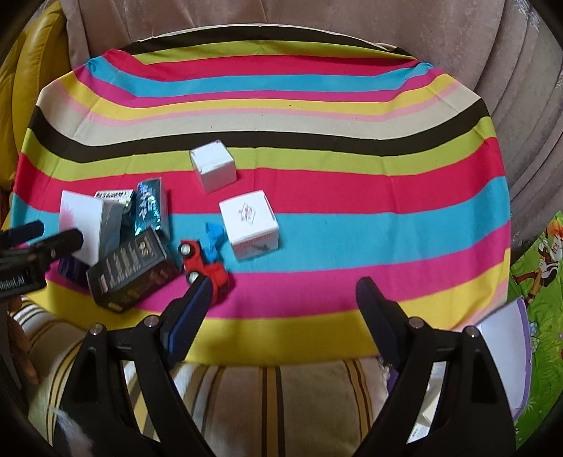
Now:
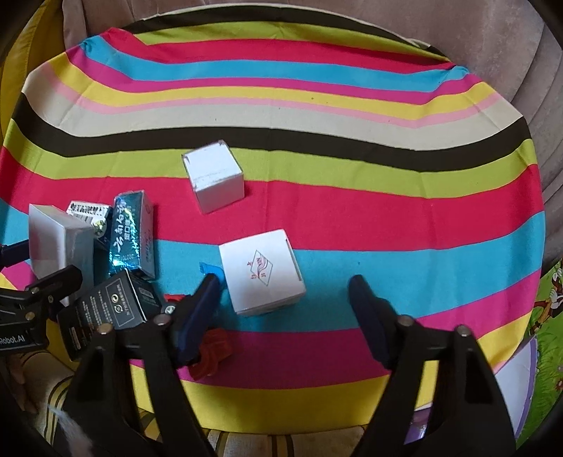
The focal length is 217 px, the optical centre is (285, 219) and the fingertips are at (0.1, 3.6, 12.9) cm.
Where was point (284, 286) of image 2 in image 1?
[264, 223]
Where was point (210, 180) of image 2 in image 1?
[211, 166]
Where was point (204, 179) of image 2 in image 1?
[207, 165]
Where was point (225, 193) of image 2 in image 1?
[222, 176]
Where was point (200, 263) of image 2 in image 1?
[206, 223]
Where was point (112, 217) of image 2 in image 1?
[135, 198]
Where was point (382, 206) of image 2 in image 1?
[347, 182]
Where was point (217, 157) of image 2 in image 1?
[216, 150]
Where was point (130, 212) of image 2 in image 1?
[151, 192]
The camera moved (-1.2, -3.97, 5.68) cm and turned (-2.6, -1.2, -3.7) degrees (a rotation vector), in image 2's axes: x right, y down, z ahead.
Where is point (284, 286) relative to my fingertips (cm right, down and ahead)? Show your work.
Match in image 1: (264, 223)
Lens distortion: small
Without the rotation = (264, 223) rotated by (2.6, 1.2, 3.7) degrees = (269, 212)
Parallax in y = 212 − 286 = -74 px
Pixels from centre = 212 − 219 = -7 px
Depth = (focal length × move down − pixels from centre × move ahead) / parallax = (217 × (-3.97) − (-7) × 5.68) / (-74) = (-861.49 − (-39.76)) / (-74) = -821.73 / (-74) = 11.1 cm
Right of the camera = (x − centre x) × depth / focal length = (284 − 285) × 11.1 / 217 = -0.1 cm
Down from the camera = (y − centre y) × depth / focal length = (286 − 219) × 11.1 / 217 = 3.4 cm
Offset = (right, down, depth) − fingertips = (-0.1, 3.4, 11.1) − (0.1, 3.6, 12.9) = (-0.2, -0.2, -1.8) cm
Is that point where the fingertips would close? yes
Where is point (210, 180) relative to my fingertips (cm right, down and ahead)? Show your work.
Match in image 1: (211, 166)
Lens distortion: too large to triangulate
Depth ≈ 15.2 cm
Right of the camera ≈ -5.5 cm
Down from the camera ≈ -2.9 cm
Offset = (right, down, depth) − fingertips = (-5.5, -2.9, 15.2) − (0.1, 3.6, 12.9) = (-5.6, -6.5, 2.3) cm
Is that point where the fingertips would close? no
